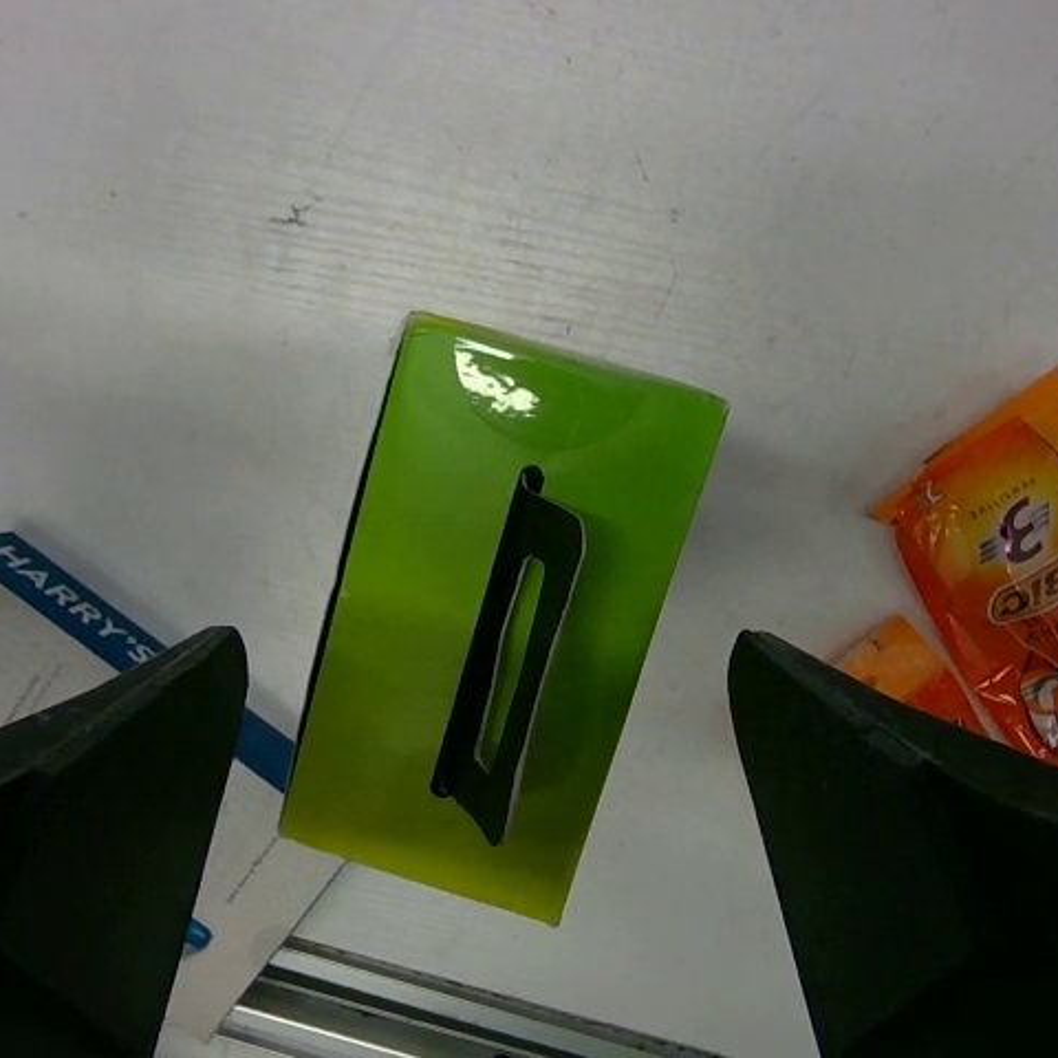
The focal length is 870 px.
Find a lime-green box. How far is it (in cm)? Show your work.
Pixel: (532, 486)
Edge pixels: (410, 876), (570, 356)
Span in the image = √((570 − 410)² + (876 − 356)²) = 544 px
Physical span ≈ 9.3 cm
Depth = focal length × physical span ÷ span in the image = 870 × 9.3 ÷ 544 = 14.9 cm
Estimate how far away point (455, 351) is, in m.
0.139
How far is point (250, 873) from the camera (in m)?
0.325
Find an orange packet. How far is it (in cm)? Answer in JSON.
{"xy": [1032, 567], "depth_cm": 28.9}
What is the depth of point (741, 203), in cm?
29.9
